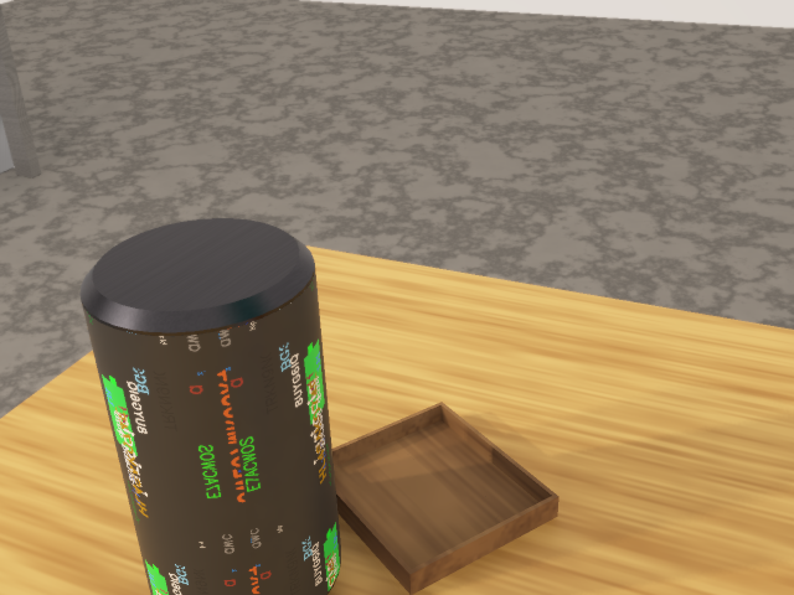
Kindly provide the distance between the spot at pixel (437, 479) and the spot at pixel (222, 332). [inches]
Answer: 6 inches.
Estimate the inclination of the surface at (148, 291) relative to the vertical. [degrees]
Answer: 90 degrees.
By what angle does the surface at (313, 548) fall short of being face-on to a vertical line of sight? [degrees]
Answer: 90 degrees.
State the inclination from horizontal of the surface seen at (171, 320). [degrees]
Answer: 45 degrees.
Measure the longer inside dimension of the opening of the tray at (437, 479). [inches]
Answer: 3 inches.
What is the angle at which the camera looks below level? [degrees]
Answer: 29 degrees.
